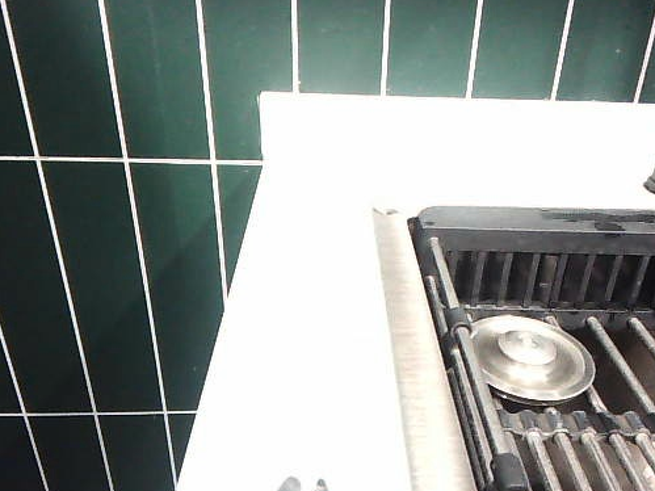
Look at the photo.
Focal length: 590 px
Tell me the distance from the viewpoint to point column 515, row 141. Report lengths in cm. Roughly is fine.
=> About 54 centimetres.
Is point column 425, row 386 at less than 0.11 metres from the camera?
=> No
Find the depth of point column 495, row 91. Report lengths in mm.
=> Approximately 532 millimetres.
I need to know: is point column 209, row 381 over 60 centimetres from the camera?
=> No
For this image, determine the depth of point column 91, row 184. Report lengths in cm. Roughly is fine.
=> Approximately 57 centimetres.
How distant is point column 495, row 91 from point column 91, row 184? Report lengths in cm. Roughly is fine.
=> That's roughly 38 centimetres.
